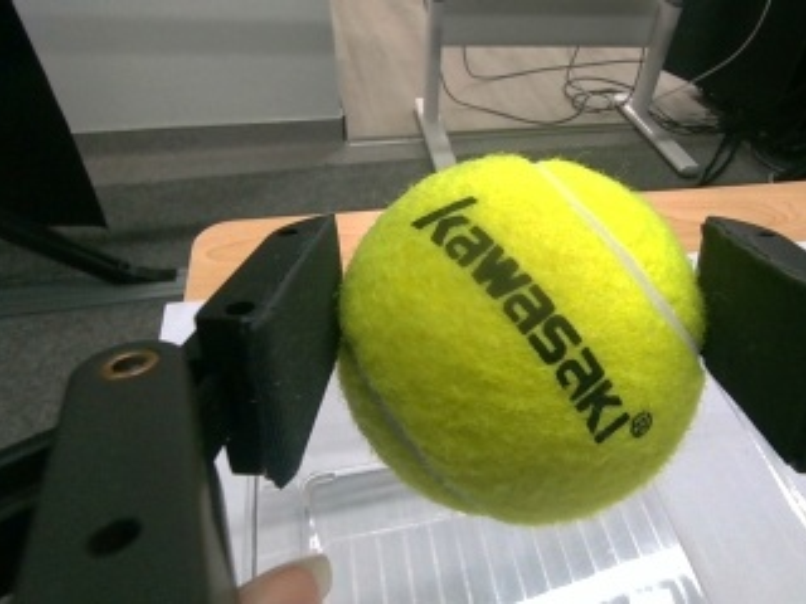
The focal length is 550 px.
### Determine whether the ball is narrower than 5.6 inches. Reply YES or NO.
YES

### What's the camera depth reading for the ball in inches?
3.4 inches

